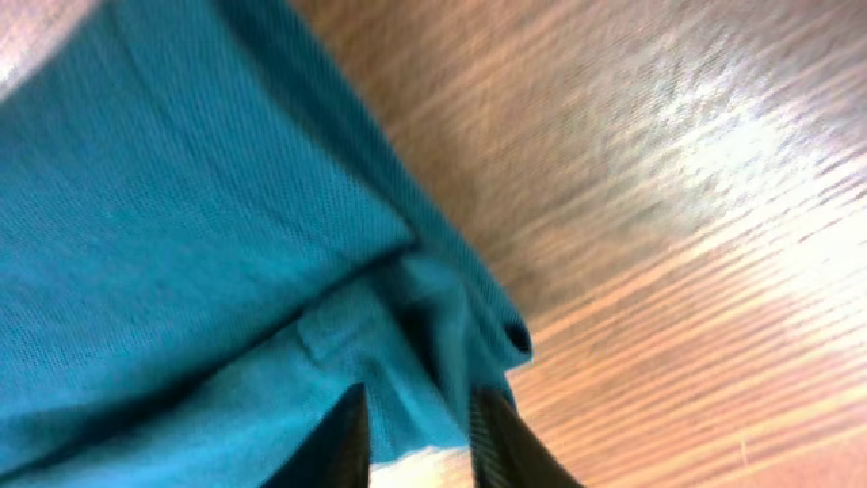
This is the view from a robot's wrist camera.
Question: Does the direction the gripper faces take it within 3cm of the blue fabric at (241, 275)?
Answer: no

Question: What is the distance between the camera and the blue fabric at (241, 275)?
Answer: 12.1cm

